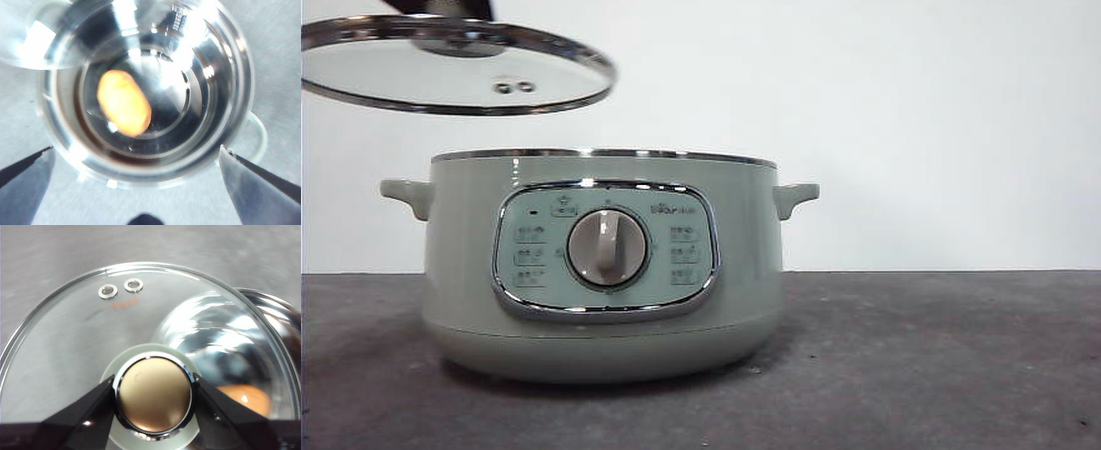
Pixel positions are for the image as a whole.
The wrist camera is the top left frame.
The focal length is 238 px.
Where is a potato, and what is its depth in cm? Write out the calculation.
Location: (124, 110)
Edge pixels: (103, 73), (143, 132)
Apparent span = sqrt((143 - 103)^2 + (132 - 73)^2) = 71 px
Actual span ≈ 9.1 cm
Depth = focal length * actual span / apparent span = 238 * 9.1 / 71 = 30.5 cm
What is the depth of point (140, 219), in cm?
37.2
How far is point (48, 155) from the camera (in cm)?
12.8
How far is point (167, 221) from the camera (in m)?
0.37
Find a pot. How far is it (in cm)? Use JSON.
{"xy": [234, 107], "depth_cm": 26.6}
